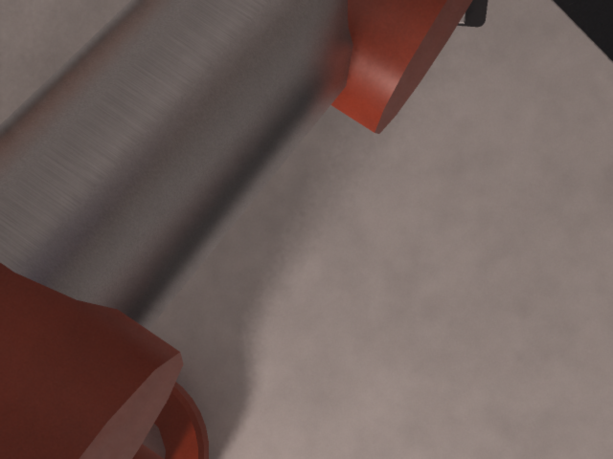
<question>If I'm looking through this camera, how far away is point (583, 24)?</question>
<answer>Around 1519 mm</answer>
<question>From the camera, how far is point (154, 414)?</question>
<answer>Around 319 mm</answer>
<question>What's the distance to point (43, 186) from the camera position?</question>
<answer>Around 281 mm</answer>
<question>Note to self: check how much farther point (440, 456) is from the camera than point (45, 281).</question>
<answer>Around 482 mm</answer>
